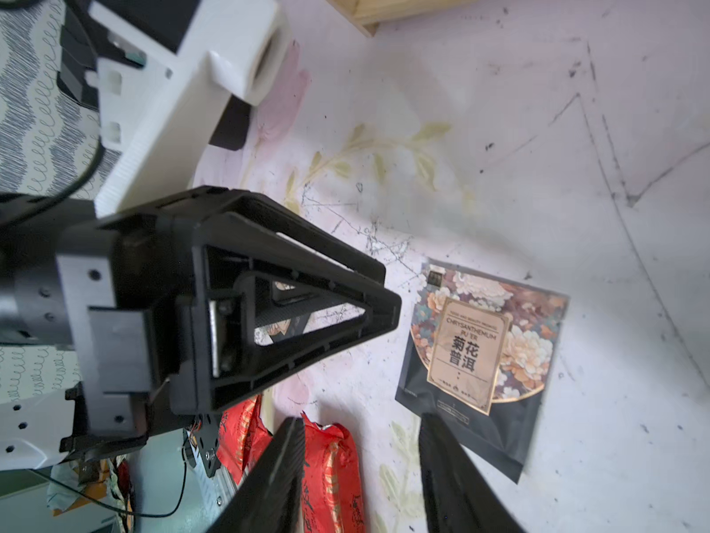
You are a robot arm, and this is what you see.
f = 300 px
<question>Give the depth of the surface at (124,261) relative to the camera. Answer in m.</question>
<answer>0.083</answer>
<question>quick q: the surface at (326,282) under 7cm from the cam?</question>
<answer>No.</answer>
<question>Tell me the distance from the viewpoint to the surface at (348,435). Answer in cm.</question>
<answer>22.4</answer>
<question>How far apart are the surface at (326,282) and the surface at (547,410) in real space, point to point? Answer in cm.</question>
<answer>12.5</answer>
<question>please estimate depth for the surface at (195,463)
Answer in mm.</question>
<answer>437</answer>
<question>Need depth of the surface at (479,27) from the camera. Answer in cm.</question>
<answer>17.9</answer>
